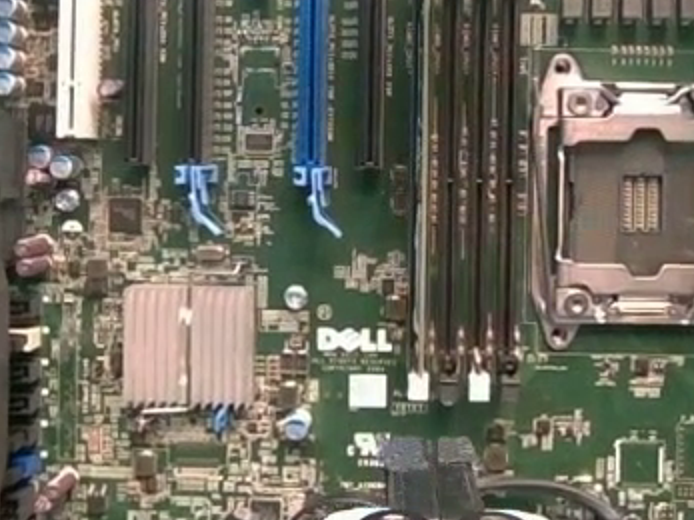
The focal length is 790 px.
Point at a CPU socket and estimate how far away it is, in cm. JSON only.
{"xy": [639, 199], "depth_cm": 27.7}
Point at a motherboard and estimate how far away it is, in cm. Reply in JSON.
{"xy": [461, 111], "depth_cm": 27.8}
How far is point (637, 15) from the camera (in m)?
0.274
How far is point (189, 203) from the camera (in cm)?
28.1
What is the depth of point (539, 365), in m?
0.279
